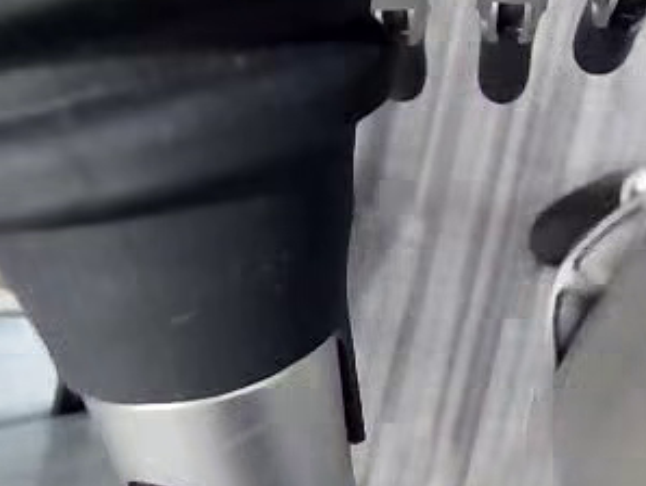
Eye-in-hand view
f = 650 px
Determine whether pixel (317, 380) is positioned farther from the camera than pixel (501, 92). (Y/N) N
Is pixel (146, 309) out past 10 cm from the camera? (Y/N) N
Pixel (556, 161) and pixel (345, 426): which is further from the camera? pixel (556, 161)
